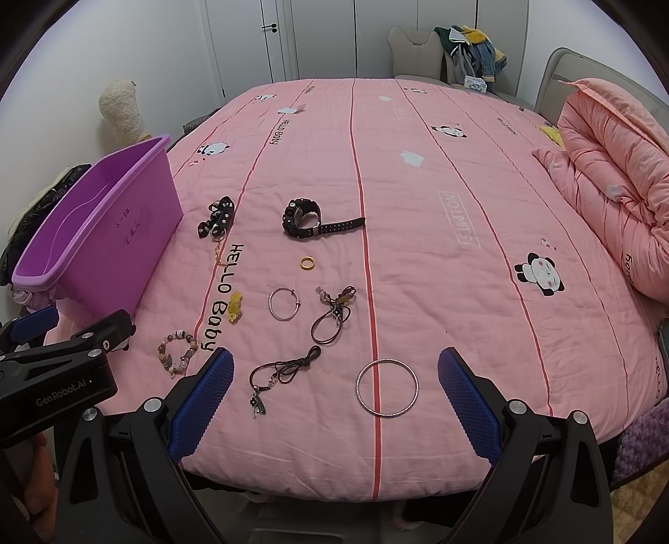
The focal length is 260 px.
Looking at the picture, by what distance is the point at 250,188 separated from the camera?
49.8cm

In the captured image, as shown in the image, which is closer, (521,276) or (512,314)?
(512,314)

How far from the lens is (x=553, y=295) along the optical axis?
326mm

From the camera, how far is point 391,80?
1.130 meters

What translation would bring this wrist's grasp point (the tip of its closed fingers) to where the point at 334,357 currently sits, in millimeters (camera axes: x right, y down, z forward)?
(-3, 49, 168)

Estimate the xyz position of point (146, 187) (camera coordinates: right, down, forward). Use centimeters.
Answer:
(-31.2, -16.1, 31.4)

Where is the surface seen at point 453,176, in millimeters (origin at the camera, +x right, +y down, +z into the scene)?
(272, -252, 514)

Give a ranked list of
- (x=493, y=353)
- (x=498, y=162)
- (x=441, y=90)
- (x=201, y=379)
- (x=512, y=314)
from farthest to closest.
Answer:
(x=441, y=90) → (x=498, y=162) → (x=512, y=314) → (x=493, y=353) → (x=201, y=379)

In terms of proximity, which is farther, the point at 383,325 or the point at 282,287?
the point at 282,287

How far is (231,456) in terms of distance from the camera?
228mm

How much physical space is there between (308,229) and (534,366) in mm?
400

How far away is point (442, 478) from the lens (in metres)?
0.209

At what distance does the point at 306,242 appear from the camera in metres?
0.408

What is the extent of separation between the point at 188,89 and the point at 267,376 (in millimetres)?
2963

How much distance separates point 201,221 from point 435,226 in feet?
1.451

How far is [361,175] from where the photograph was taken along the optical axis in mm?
513

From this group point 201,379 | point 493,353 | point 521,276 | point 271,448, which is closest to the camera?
point 201,379

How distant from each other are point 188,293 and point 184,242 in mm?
128

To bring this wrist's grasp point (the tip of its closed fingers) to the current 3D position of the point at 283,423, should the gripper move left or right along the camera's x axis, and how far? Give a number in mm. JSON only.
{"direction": "left", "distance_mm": 59}

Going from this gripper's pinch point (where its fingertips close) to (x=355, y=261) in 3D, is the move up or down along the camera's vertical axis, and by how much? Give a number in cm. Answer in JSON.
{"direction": "up", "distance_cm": 7.2}

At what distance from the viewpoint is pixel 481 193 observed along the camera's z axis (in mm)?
480

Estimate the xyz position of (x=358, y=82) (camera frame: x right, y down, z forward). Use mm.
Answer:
(122, -1109, 1077)

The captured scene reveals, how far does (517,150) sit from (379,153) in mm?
552

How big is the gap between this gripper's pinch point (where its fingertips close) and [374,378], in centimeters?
17.2

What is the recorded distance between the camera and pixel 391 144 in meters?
0.601

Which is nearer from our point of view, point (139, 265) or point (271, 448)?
point (271, 448)

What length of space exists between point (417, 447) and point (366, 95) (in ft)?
4.008
